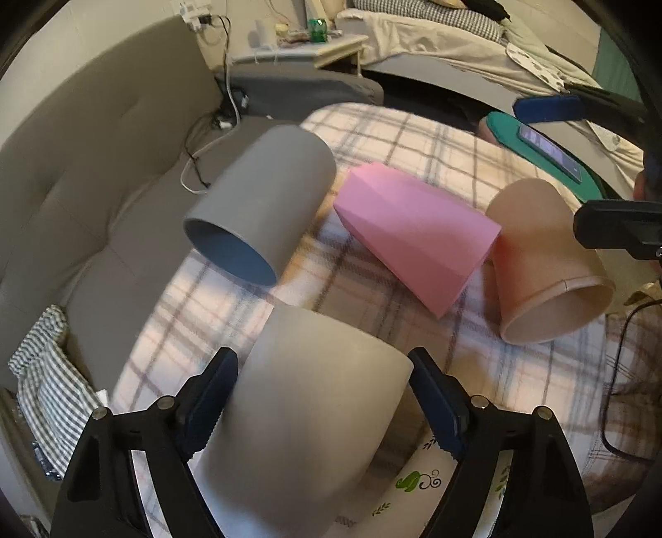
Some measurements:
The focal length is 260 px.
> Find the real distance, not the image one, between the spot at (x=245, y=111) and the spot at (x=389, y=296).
roughly 79.4 cm
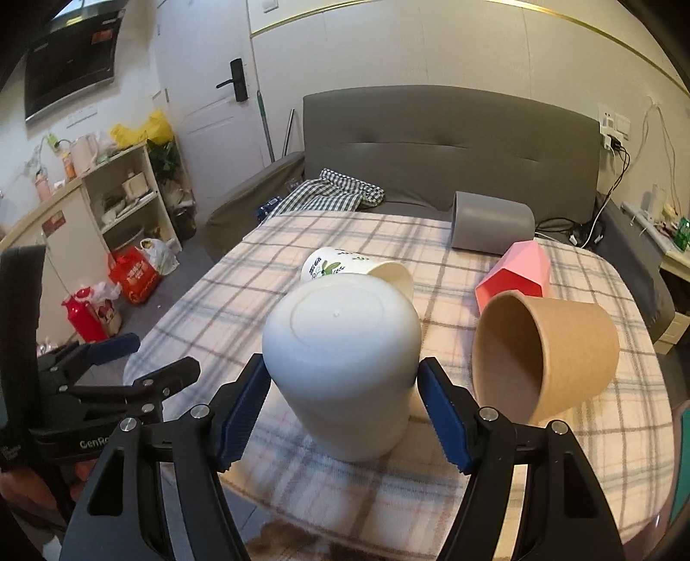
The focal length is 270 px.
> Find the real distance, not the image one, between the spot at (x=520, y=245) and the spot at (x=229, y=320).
roughly 30.2 cm
